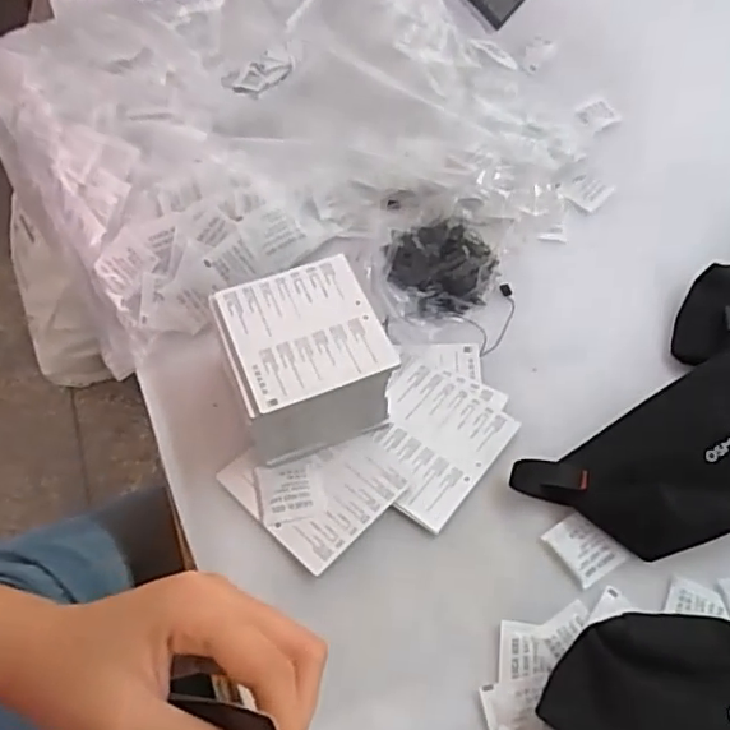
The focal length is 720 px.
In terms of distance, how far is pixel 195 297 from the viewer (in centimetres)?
52.8

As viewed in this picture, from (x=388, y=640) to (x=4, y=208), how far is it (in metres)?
1.620

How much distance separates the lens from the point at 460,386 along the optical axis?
51.5 cm

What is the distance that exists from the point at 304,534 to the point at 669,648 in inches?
8.61

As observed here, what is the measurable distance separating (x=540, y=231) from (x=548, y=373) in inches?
5.12

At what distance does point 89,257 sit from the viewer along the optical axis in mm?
555

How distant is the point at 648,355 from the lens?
0.531 metres

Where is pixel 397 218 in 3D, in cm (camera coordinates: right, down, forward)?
(2.7, -11.7, 58.3)

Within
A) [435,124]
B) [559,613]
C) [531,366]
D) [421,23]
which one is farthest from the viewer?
[421,23]

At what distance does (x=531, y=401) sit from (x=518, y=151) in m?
0.225

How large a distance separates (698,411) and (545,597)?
156mm

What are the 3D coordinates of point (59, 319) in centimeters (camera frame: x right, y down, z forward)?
(-54.1, -8.0, 130.5)

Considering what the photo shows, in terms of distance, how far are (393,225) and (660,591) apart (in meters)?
0.331

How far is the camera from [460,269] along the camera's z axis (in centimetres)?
53.7

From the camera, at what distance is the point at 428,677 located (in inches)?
16.08

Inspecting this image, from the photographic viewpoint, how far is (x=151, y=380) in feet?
1.712

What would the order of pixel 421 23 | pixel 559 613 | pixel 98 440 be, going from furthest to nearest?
1. pixel 98 440
2. pixel 421 23
3. pixel 559 613

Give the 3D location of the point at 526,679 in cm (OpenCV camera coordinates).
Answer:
(9.2, 17.9, 40.2)

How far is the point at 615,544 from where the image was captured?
1.476 feet

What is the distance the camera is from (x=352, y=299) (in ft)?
1.547

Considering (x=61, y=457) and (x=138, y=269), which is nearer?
(x=138, y=269)

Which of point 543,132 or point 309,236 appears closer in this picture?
point 309,236

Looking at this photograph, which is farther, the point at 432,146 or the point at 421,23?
the point at 421,23
